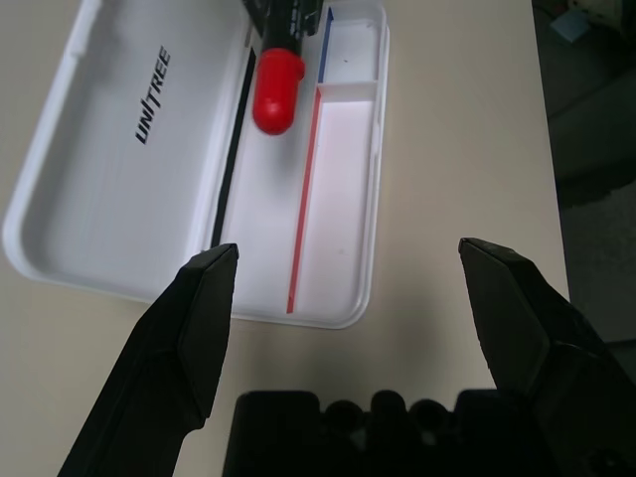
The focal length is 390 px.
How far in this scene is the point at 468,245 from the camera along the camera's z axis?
11.5cm

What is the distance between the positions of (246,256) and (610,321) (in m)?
0.90

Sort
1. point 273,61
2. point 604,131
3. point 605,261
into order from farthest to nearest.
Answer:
1. point 605,261
2. point 604,131
3. point 273,61

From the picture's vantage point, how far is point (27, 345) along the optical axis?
0.22 m

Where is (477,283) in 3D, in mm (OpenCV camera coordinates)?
(45, 13, 109)

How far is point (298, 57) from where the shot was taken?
0.18 m

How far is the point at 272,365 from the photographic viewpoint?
0.636 ft

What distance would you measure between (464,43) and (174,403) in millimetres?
246

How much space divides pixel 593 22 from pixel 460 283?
1189mm

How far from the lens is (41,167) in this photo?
0.14 m

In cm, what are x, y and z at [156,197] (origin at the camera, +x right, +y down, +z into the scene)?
(-7.9, -2.0, 19.3)

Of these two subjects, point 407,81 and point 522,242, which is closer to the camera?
point 522,242

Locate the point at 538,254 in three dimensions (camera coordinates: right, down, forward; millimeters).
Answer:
(106, 9, 186)

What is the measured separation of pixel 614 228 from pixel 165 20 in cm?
100.0

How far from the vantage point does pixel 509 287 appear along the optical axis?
9.2 centimetres

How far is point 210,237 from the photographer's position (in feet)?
0.70

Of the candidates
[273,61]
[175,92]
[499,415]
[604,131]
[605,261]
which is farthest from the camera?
[605,261]

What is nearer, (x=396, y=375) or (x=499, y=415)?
(x=499, y=415)

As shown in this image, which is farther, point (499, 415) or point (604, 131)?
point (604, 131)

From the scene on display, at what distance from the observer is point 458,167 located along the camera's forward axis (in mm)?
209

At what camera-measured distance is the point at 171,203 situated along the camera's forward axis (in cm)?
20.0

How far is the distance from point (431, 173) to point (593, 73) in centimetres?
108.5

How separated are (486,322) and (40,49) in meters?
0.37
